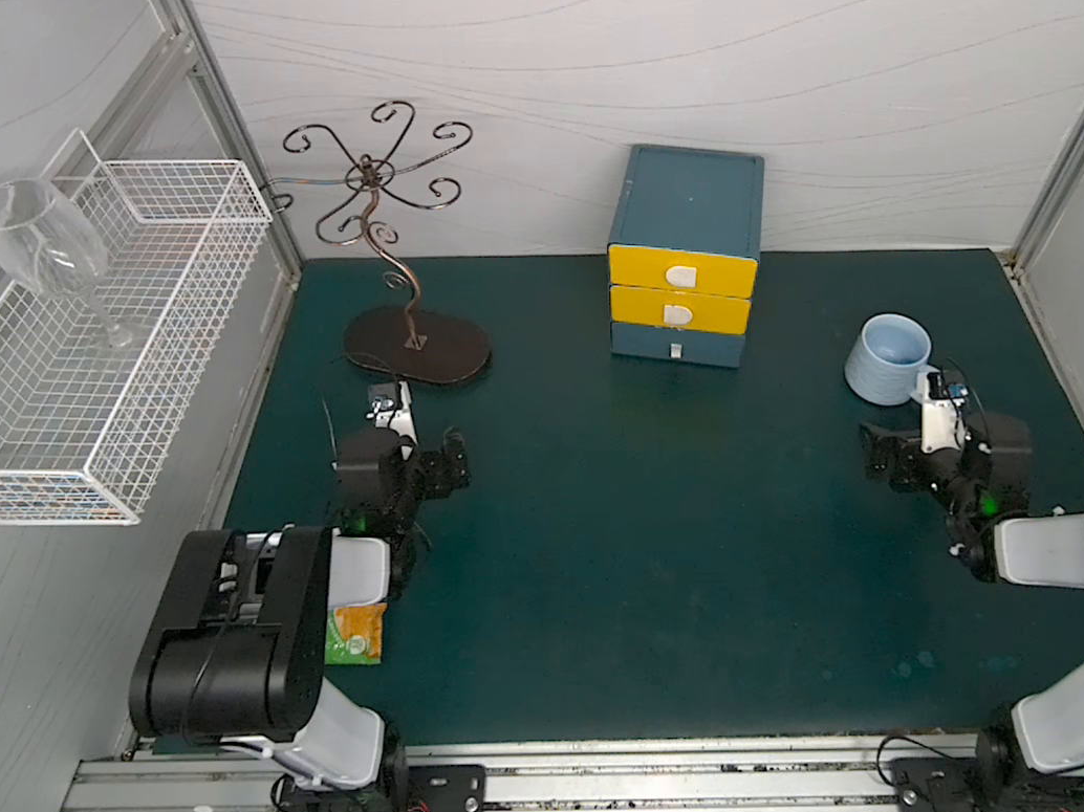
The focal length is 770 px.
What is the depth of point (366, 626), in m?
0.85
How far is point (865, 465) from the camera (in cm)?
90.1
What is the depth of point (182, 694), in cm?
44.6
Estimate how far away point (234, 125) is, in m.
1.04
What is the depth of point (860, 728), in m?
0.80
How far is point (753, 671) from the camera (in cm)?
83.7
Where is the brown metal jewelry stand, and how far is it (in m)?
(392, 341), 1.107 m
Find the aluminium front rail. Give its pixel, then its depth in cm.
(133, 809), 76.3 cm
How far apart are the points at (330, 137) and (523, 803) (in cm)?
76.2
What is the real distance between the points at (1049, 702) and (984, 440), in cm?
23.4
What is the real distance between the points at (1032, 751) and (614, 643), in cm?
41.2
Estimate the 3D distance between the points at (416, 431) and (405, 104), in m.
0.41
